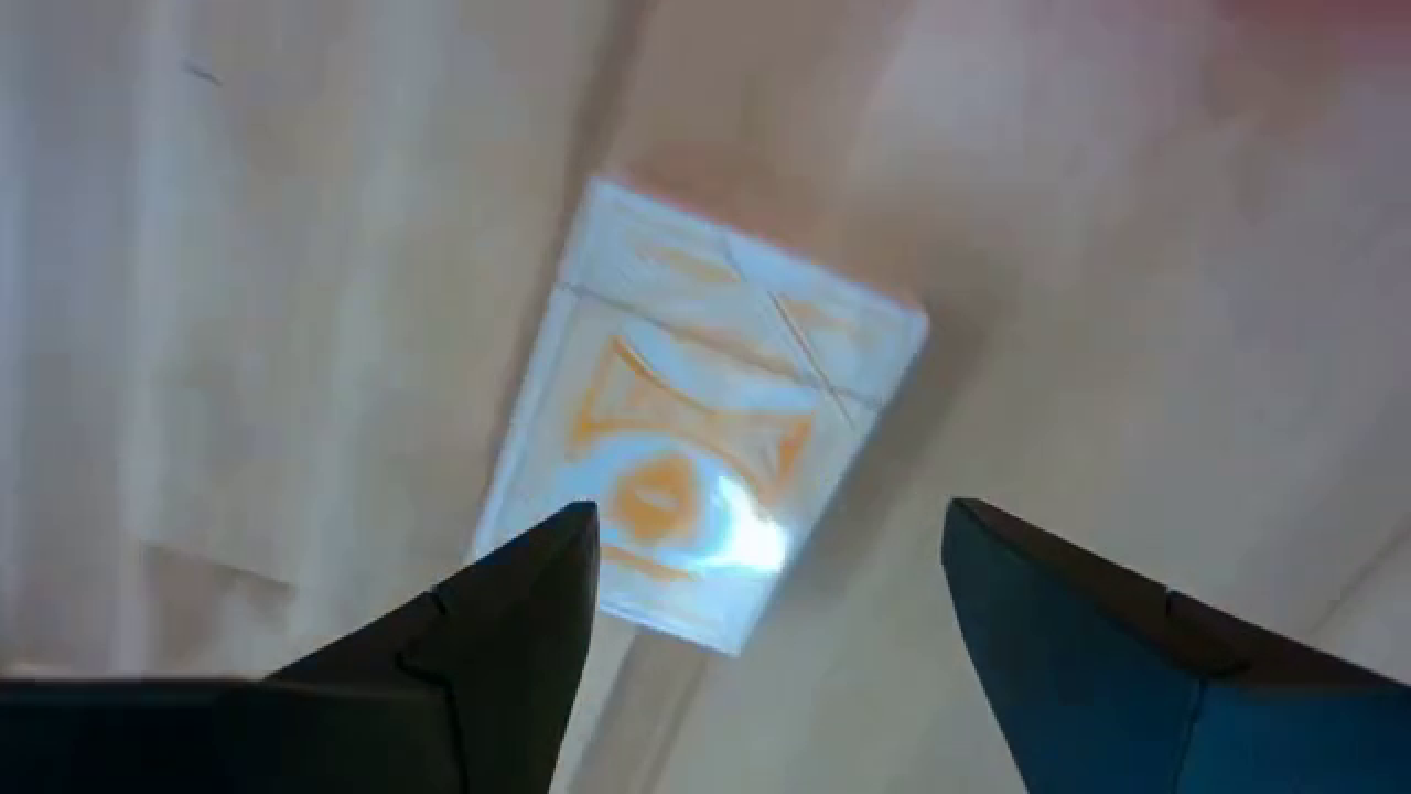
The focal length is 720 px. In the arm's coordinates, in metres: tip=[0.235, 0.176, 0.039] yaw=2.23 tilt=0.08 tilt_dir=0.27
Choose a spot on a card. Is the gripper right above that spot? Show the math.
Card: at (704, 417)
Spot straight below the gripper: (768, 423)
Error right in the image ≈ -0.013 m
Error up in the image ≈ 0.001 m
Image right, in the arm's axes = (cos(yaw), sin(yaw)) = (cos(2.23), sin(2.23)) = (-0.612, 0.790)
Image up, in the arm's axes = (-sin(yaw), cos(yaw)) = (-0.790, -0.612)
Move = error right * image right + error up * image up = -0.013 * (-0.612, 0.790) + 0.001 * (-0.790, -0.612) = (0.007, -0.011) m
Target = tip + move = (0.235, 0.176) + (0.007, -0.011) = (0.242, 0.165) m
Length of the move = sqrt(0.007^2 + (-0.011)^2) = 0.013 m
Lined up (within 0.02 m)? 0.013 < 0.02, so yes
